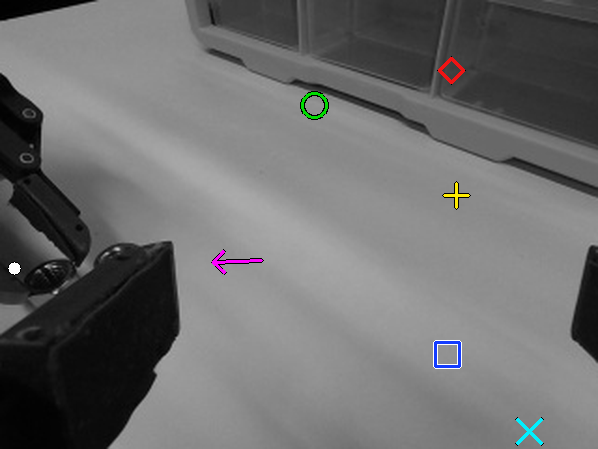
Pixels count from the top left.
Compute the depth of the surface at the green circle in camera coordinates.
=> 32.6 centimetres.
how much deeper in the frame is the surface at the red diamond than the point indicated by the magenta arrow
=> 4.8 centimetres.
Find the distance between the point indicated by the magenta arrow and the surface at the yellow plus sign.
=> 14.5 centimetres.
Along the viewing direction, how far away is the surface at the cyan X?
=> 14.0 centimetres.
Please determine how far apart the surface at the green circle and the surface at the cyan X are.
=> 26.2 centimetres.
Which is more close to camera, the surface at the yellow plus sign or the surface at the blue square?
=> The surface at the blue square.
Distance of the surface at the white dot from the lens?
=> 21.6 centimetres.
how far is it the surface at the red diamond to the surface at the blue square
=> 18.6 centimetres.
